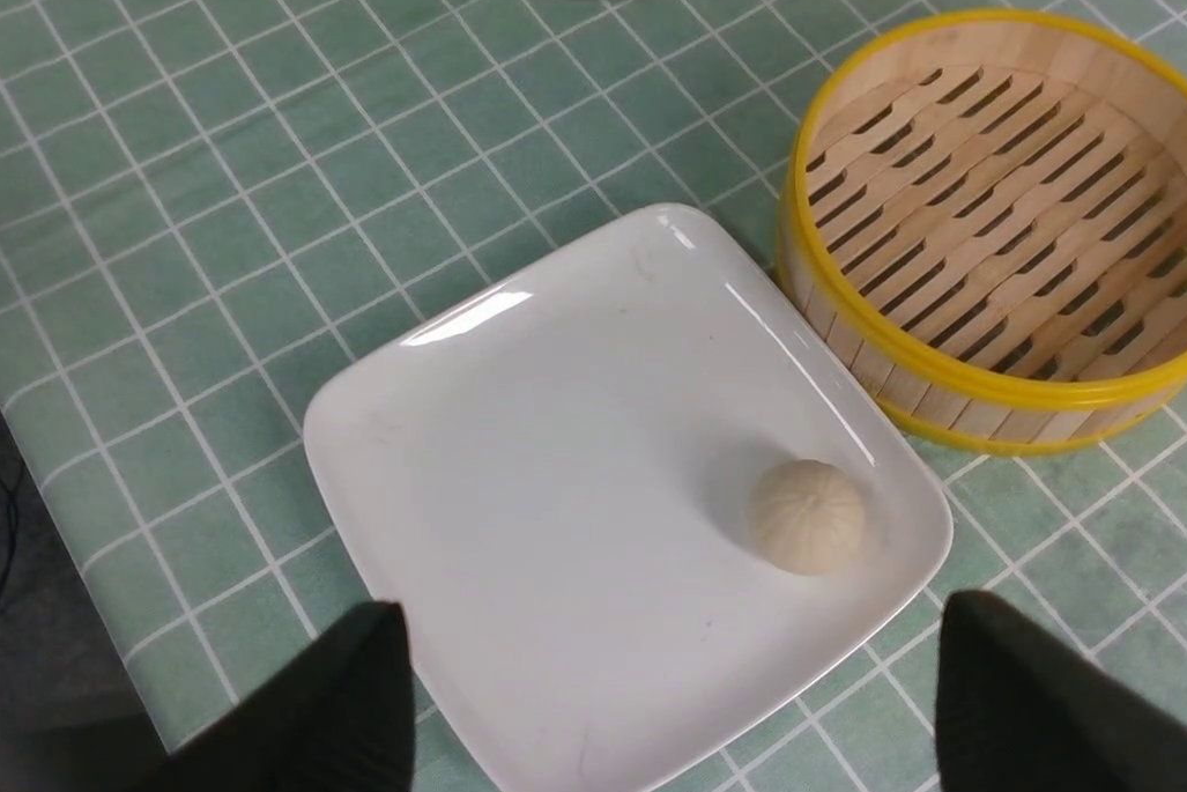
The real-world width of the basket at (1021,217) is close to 9.3 inches.
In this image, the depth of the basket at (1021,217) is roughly 21.6 inches.
